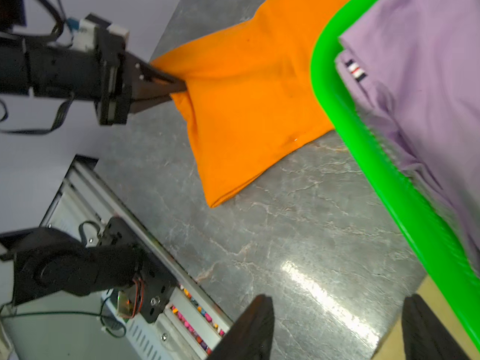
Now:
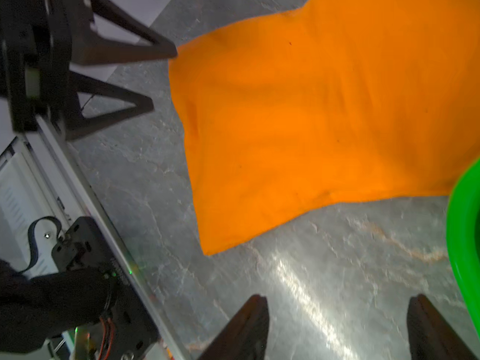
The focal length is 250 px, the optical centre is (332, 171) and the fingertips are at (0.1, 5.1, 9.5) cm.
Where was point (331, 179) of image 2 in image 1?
[291, 126]
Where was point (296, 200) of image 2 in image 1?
[269, 148]
